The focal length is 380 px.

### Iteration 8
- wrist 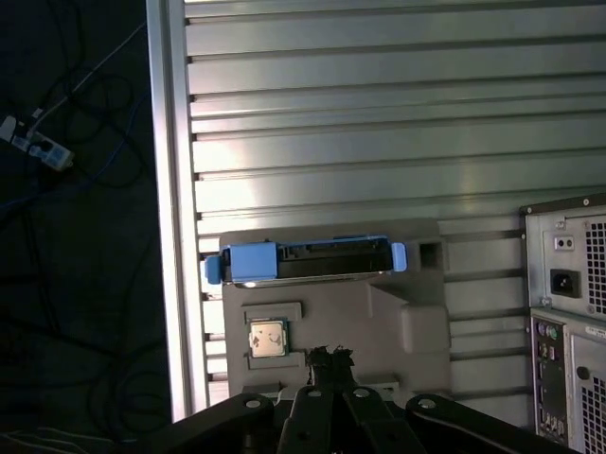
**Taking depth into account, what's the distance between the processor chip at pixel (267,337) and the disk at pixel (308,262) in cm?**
15.8 cm

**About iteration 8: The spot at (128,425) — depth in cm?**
115.9 cm


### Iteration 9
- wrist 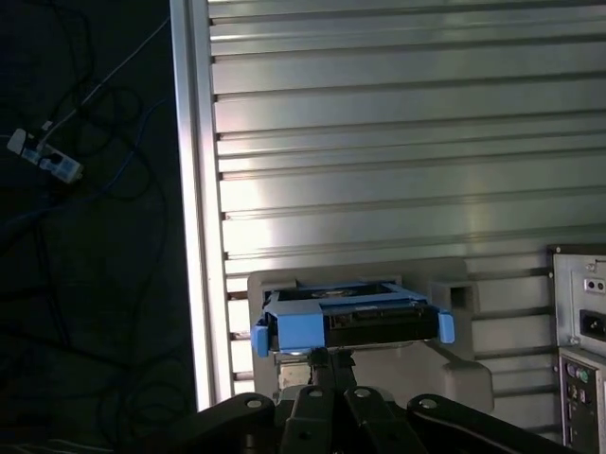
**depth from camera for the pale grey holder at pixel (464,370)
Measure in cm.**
23.0 cm

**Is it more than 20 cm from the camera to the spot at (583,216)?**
yep

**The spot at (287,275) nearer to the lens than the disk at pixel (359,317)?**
nope

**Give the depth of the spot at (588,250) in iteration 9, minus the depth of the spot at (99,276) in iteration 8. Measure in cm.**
-83.6 cm


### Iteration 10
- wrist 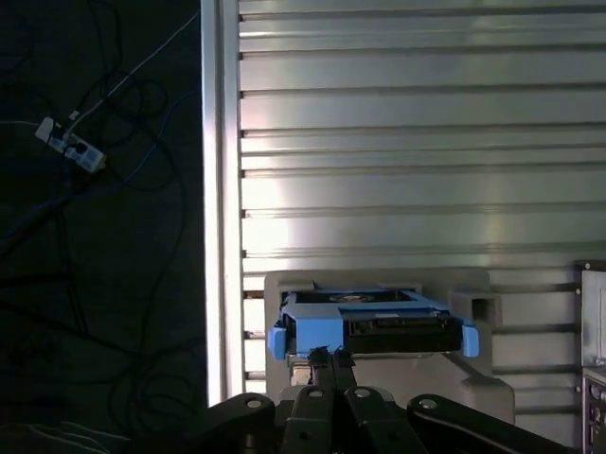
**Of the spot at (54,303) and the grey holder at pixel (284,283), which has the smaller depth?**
the grey holder at pixel (284,283)

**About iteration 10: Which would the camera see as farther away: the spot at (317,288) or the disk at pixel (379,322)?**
the spot at (317,288)

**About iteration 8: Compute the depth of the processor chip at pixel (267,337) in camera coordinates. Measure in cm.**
34.8 cm

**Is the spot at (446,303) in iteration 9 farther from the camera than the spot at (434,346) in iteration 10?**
yep

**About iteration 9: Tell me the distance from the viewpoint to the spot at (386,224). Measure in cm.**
37.5 cm

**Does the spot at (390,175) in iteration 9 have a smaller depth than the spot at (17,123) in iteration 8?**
yep

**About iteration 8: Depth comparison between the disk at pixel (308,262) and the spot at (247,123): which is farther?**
the spot at (247,123)

